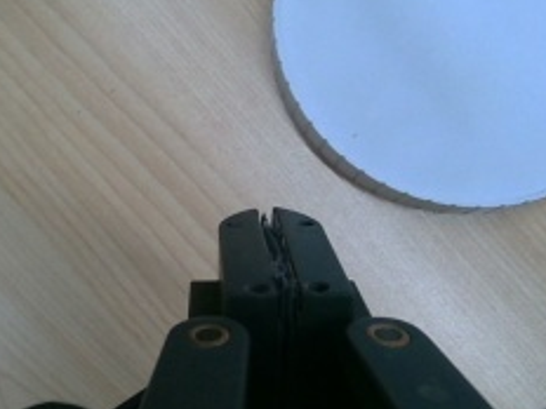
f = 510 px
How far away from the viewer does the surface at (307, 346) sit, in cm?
Around 8.0 centimetres.
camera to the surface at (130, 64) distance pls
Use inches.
Around 9.3 inches.
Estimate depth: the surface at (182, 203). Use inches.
Around 8.9 inches.
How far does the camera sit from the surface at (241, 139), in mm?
Around 233 millimetres.
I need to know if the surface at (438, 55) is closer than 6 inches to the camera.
Nope.
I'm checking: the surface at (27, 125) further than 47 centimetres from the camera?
Nope.
